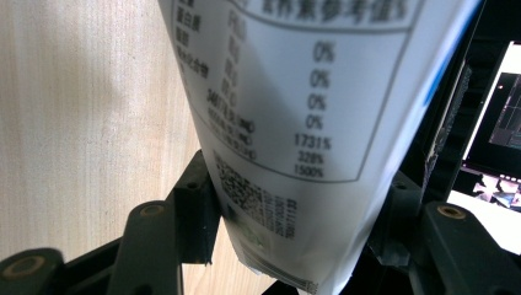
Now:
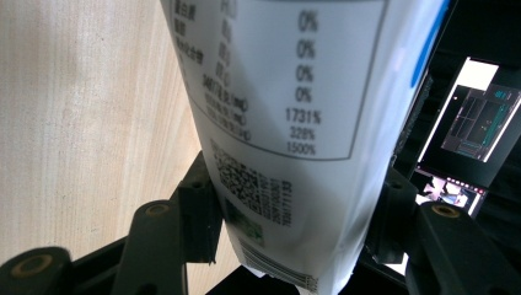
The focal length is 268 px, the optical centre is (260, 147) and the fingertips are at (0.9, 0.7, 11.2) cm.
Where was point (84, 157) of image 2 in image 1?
[122, 173]
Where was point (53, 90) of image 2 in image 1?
[92, 110]
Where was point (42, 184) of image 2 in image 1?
[86, 201]
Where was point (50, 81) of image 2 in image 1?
[89, 102]
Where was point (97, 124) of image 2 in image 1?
[133, 140]
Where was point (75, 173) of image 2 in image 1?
[115, 189]
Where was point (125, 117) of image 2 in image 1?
[159, 131]
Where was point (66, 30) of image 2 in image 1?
[101, 52]
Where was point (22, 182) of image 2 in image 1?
[69, 199]
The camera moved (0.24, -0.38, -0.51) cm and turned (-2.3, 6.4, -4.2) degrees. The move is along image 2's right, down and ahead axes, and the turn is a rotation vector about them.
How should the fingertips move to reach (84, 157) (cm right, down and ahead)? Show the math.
In image 1: (122, 173)
Lens distortion: small
With the camera's turn undone = (122, 173) rotated by (2.3, -6.4, 4.2) degrees = (81, 152)
Shift in y = 152 - 157 = -5 px, too small to triangulate
Estimated depth ≈ 17.6 cm
Right of the camera = (x - centre x) * depth / focal length = (84 - 260) * 17.6 / 268 = -11.6 cm
Down from the camera = (y - centre y) * depth / focal length = (157 - 147) * 17.6 / 268 = 0.7 cm
Offset = (right, down, depth) - fingertips = (-11.6, 0.7, 17.6) - (0.9, 0.7, 11.2) = (-12.5, 0.0, 6.4) cm
Between the fingers? no
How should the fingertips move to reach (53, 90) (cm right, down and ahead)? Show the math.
In image 1: (92, 110)
Lens distortion: small
With the camera's turn undone = (92, 110) rotated by (2.3, -6.4, 4.2) degrees = (49, 81)
Shift in y = 81 - 90 = -9 px, too small to triangulate
Estimated depth ≈ 14.8 cm
Right of the camera = (x - centre x) * depth / focal length = (53 - 260) * 14.8 / 268 = -11.4 cm
Down from the camera = (y - centre y) * depth / focal length = (90 - 147) * 14.8 / 268 = -3.1 cm
Offset = (right, down, depth) - fingertips = (-11.4, -3.1, 14.8) - (0.9, 0.7, 11.2) = (-12.3, -3.8, 3.6) cm
Between the fingers? no
